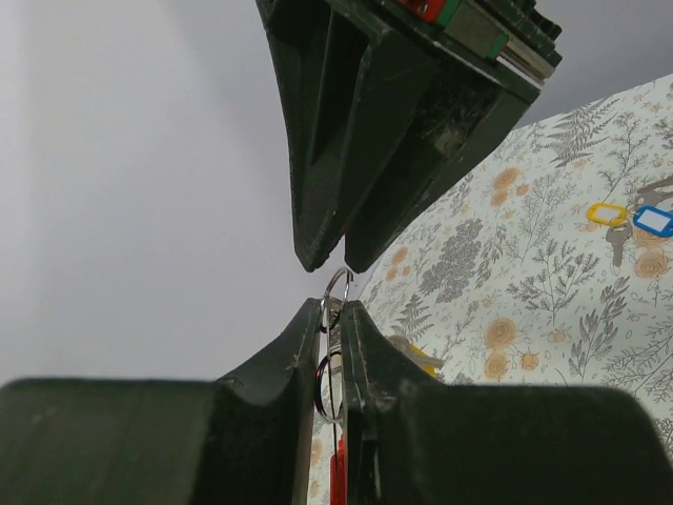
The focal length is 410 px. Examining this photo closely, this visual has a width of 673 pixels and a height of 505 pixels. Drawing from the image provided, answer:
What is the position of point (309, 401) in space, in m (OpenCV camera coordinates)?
(-0.005, 0.023, 0.067)

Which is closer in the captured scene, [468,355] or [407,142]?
[407,142]

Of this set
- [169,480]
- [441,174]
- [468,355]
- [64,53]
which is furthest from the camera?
[64,53]

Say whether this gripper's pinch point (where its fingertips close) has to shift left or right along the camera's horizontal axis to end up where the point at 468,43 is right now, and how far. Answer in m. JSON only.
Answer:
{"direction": "right", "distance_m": 0.036}

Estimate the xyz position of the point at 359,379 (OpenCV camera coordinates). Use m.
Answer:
(0.004, 0.023, 0.077)

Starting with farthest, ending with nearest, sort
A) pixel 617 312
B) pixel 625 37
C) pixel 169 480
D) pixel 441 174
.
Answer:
1. pixel 625 37
2. pixel 617 312
3. pixel 441 174
4. pixel 169 480

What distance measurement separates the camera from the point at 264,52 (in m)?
0.728

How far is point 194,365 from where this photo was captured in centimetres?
66.0

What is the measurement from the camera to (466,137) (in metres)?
0.124

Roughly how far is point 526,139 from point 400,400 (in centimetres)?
72.3

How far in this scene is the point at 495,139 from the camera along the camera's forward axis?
134 millimetres

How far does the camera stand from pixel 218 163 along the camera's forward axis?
0.686 m

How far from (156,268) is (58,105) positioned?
26.8 centimetres

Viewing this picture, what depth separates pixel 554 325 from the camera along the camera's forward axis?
16.43 inches

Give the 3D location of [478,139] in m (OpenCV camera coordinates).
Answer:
(0.044, -0.037, 0.128)

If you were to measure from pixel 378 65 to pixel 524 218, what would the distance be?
0.515 metres

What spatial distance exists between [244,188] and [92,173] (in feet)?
0.752

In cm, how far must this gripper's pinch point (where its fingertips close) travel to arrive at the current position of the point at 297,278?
60.5

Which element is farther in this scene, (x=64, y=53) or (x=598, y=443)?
(x=64, y=53)

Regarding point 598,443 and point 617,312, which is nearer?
point 598,443

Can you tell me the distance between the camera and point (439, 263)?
2.098ft

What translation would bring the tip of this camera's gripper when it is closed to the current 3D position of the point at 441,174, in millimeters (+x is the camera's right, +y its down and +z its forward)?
(37, -46, -18)

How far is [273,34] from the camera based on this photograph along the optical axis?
13.1cm

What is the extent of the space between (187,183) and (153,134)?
0.297 feet

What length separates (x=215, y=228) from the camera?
0.682 metres

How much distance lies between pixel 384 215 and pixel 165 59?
656mm

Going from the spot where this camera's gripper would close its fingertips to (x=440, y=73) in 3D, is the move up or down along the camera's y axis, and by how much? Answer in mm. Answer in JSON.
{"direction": "up", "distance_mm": 76}
